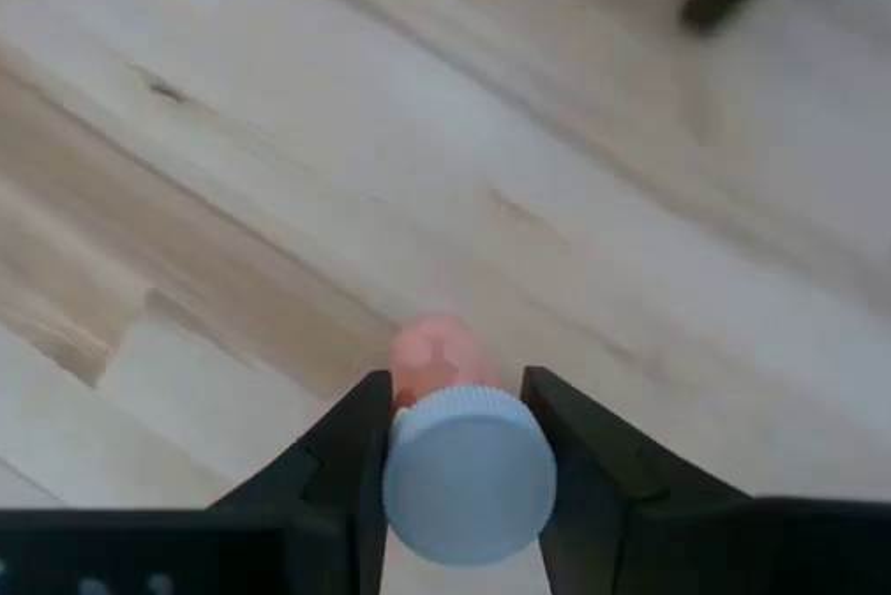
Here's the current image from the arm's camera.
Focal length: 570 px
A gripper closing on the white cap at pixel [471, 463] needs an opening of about 2.4 centimeters.
